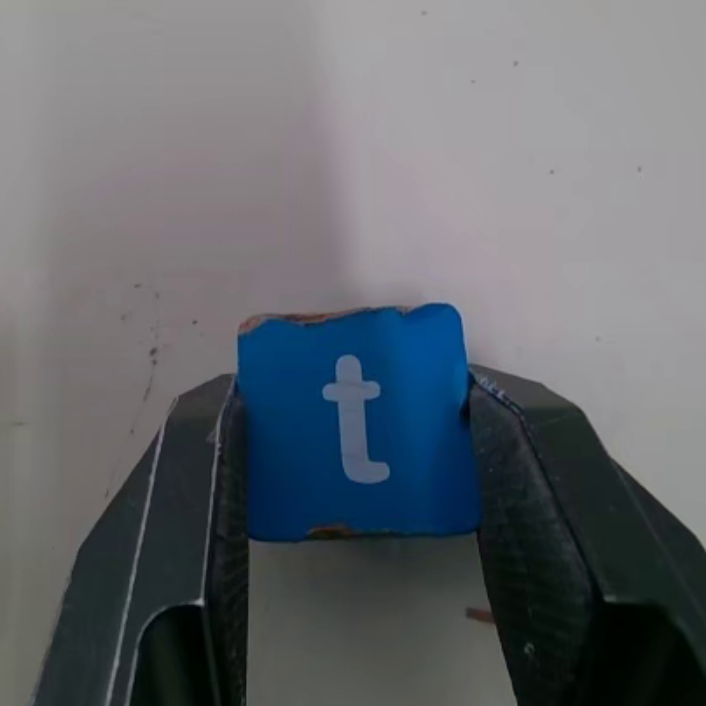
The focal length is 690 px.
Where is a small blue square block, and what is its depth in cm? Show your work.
Position in the image: (353, 397)
Edge pixels: (350, 313), (365, 533)
Span in the image = √((365 - 350)² + (533 - 313)²) = 221 px
Actual span ≈ 2.9 cm
Depth = focal length · actual span / span in the image = 690 · 2.9 / 221 = 9.1 cm
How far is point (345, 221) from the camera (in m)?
0.114
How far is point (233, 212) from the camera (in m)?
0.116
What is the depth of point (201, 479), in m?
0.070
